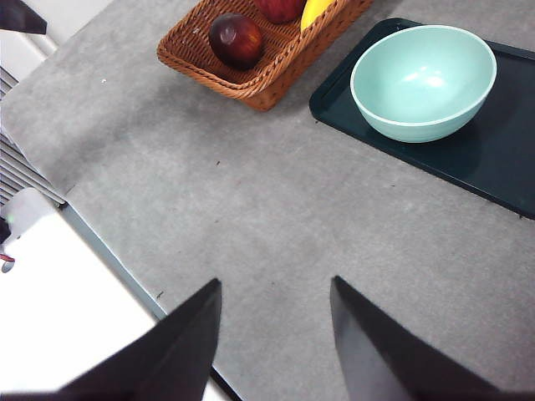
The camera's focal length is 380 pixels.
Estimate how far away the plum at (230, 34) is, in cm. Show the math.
Physical size: about 7.0 cm
Edge pixels: (215, 19), (257, 61)
Size in pixels = sqrt((257 - 215)^2 + (61 - 19)^2) = 59 px
Depth = focal length * physical size / size in pixels = 380 * 7.0 / 59 = 45.1 cm
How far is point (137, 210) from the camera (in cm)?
44.1
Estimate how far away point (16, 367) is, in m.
0.386
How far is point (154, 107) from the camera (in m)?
0.529
